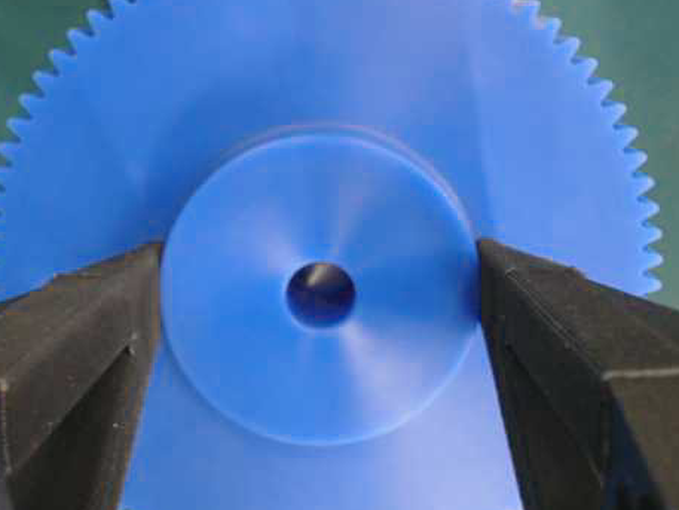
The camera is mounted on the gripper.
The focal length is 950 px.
**Question:** Which is nearer in depth, the spot at (587, 140) or the spot at (627, 321)?
**Answer:** The spot at (627, 321) is in front.

**Question:** I'm checking: the spot at (436, 86) further than 0.1 m from the camera? Answer yes or no.
**Answer:** Yes

**Question:** distance camera the spot at (375, 170)
**Answer:** Its depth is about 0.139 m.

**Question:** What's the z-distance of the spot at (27, 205) from the camera?
**Answer:** About 0.158 m from the camera.

